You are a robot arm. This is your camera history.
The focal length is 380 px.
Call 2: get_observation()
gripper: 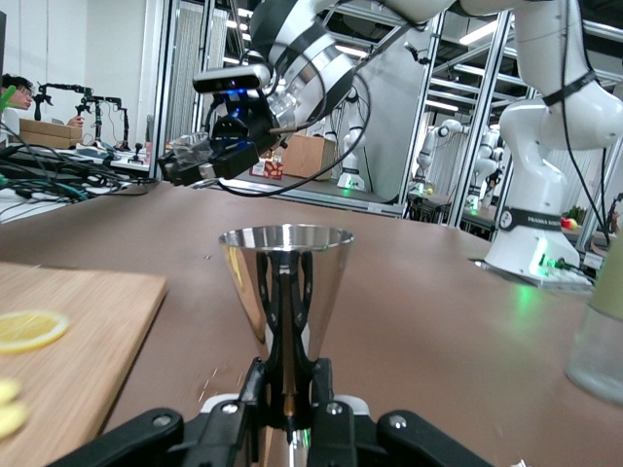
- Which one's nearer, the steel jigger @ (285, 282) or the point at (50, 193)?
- the steel jigger @ (285, 282)
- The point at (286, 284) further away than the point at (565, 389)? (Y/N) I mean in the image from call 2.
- N
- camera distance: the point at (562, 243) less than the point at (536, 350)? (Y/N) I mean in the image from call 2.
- N
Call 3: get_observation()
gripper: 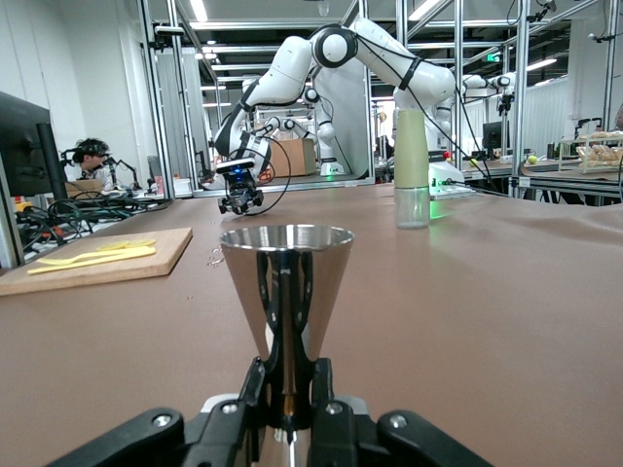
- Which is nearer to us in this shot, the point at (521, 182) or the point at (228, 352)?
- the point at (228, 352)
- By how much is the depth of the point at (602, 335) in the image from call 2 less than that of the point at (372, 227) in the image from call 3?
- 0.444 meters
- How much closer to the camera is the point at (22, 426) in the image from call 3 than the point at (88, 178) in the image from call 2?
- 0.848 meters
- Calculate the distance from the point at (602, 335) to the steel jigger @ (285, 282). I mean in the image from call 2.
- ~0.402 meters
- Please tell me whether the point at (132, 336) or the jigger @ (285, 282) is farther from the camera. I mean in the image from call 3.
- the point at (132, 336)
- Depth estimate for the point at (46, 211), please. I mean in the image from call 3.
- ~1.176 meters
